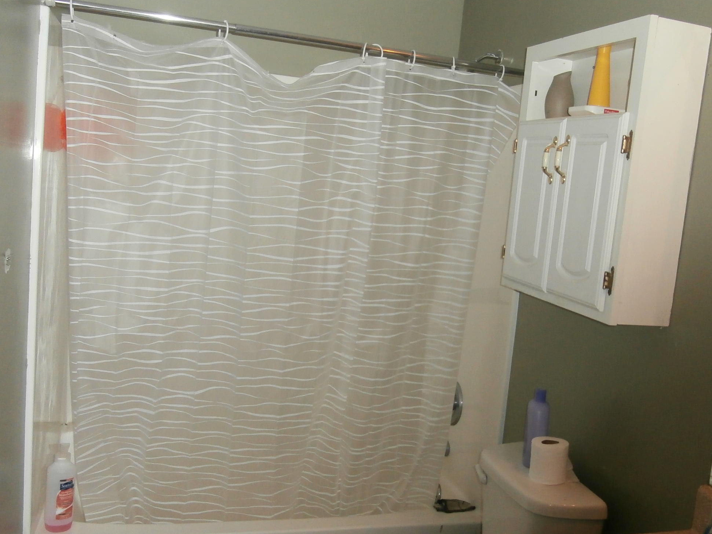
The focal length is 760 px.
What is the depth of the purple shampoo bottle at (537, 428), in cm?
225.2
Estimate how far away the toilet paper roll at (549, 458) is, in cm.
214.7
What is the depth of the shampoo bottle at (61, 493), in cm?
236.1
